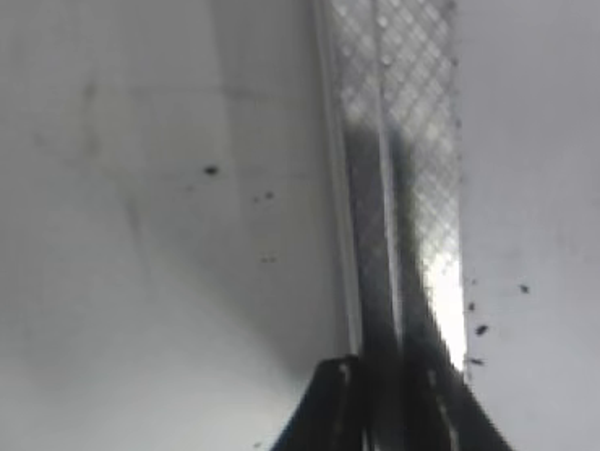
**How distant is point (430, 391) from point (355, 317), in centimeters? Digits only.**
2.3

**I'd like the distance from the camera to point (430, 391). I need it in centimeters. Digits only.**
10.7

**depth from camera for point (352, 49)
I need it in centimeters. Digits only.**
11.4

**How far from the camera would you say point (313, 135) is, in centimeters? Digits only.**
12.5

